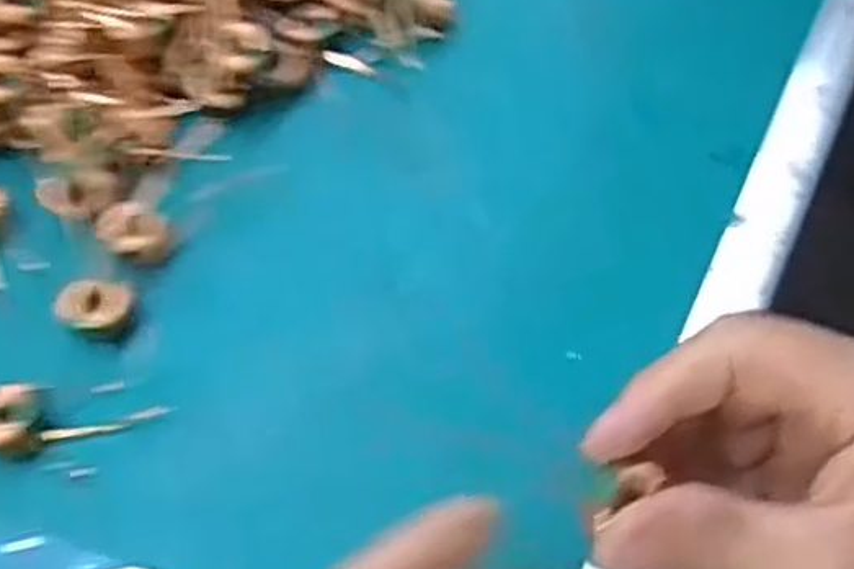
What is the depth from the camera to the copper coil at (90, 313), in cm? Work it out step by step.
Edges: (53, 310), (138, 310)
Physical size across the view ≈ 2.8 cm
Size in the image = 138 - 53 = 85 px
Focal length ≈ 1100 px
Distance = focal length * physical size / size in the image = 1100 * 2.8 / 85 = 36.2 cm
